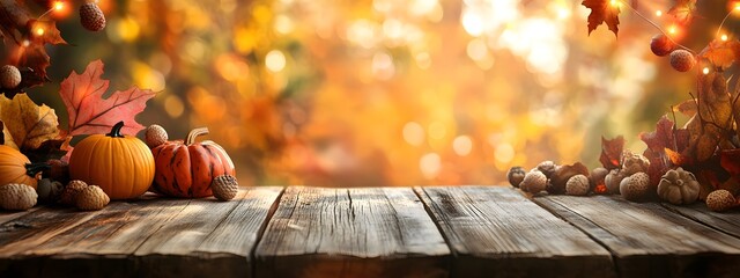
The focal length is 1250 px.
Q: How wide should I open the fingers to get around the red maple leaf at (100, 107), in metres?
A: 0.09
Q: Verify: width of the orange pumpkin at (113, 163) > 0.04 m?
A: Yes.
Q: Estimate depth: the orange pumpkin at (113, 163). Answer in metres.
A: 1.31
